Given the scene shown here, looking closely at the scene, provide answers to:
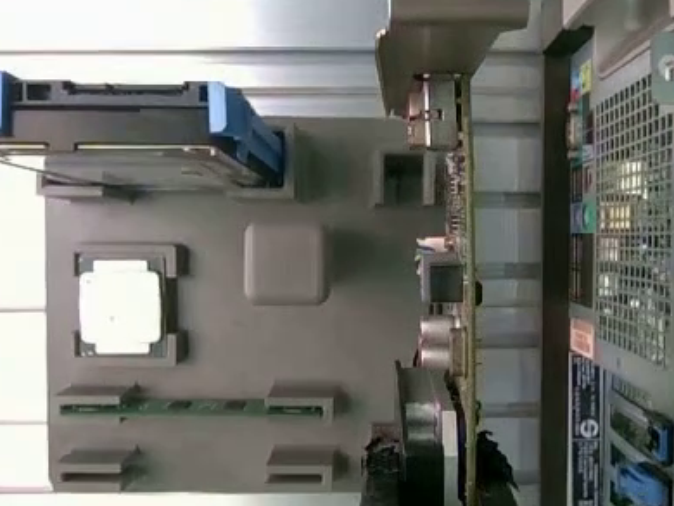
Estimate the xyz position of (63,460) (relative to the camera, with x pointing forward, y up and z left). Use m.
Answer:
(0.370, -0.110, 0.144)

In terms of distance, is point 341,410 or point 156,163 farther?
point 341,410

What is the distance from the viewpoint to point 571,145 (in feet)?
1.136

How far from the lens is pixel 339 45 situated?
381 millimetres

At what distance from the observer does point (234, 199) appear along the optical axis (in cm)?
37.8

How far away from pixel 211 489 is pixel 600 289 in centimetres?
23.6

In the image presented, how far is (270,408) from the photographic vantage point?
36.1 centimetres

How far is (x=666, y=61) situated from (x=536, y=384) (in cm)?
20.8

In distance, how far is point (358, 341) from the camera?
37.8 centimetres

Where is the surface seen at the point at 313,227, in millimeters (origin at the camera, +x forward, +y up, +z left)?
(237, 9, 8)

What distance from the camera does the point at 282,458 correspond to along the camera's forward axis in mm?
369

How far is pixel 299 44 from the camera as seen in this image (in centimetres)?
38.2

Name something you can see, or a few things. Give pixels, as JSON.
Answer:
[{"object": "silver end bracket", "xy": [439, 11]}]

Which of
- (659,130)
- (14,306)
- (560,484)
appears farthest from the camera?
(14,306)

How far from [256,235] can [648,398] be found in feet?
0.523

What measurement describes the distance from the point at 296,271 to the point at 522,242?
0.599ft

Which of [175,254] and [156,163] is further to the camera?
[175,254]

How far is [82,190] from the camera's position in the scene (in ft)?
1.132
